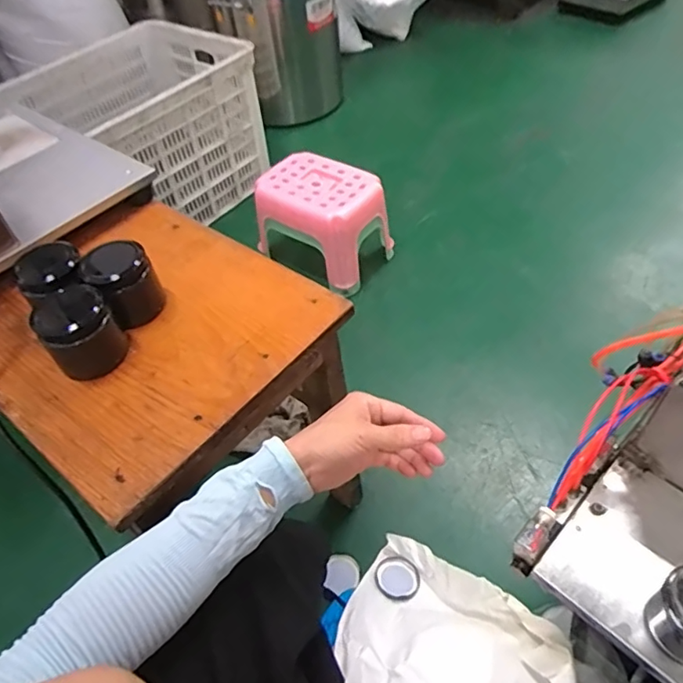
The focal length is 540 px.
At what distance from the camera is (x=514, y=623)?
0.723 metres

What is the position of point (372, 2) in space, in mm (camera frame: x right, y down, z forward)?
(109, -1199, 1921)

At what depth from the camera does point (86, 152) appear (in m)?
0.721

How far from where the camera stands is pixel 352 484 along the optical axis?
2.837 feet

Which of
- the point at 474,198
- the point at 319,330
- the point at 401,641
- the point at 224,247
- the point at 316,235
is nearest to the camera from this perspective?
the point at 319,330

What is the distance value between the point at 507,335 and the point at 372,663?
68.3 cm

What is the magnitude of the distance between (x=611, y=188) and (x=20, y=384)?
4.632 feet

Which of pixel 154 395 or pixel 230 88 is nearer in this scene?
pixel 154 395

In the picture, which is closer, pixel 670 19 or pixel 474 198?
pixel 474 198

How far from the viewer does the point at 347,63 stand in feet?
6.601

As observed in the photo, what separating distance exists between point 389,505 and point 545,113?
141.8 cm

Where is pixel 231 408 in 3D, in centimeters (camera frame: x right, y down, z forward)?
(-9.8, 5.9, 48.2)

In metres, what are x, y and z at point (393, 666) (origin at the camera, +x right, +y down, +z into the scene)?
(0.063, 0.392, 0.654)

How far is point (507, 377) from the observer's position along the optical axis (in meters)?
1.049

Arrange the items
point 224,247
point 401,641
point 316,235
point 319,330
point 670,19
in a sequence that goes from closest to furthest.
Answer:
point 319,330 → point 224,247 → point 401,641 → point 316,235 → point 670,19

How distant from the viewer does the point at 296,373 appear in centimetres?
54.4

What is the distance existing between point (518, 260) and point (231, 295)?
881 mm

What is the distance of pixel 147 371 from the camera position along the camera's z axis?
51.8 centimetres

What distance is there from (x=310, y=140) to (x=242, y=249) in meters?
1.156

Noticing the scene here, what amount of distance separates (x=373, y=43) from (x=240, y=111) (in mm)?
1020

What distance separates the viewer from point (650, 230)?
1275 millimetres

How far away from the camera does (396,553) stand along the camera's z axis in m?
0.832
